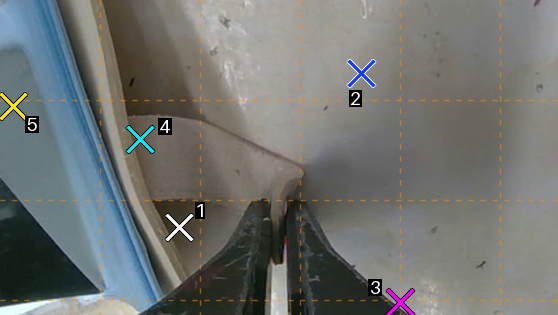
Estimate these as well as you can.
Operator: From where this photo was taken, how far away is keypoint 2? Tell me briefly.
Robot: 12.8 centimeters.
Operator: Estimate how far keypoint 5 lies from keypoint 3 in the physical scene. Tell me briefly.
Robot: 11.6 centimeters or so.
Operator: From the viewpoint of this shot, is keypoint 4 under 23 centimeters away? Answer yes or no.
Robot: Yes
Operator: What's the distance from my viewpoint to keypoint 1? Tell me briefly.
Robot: Estimated at 17.0 centimeters.
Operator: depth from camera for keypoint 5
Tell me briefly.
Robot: 15.2 centimeters.
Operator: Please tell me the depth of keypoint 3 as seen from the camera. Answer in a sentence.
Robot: It's 15.1 centimeters away.
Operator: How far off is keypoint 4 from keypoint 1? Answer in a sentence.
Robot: It's about 3.2 centimeters.
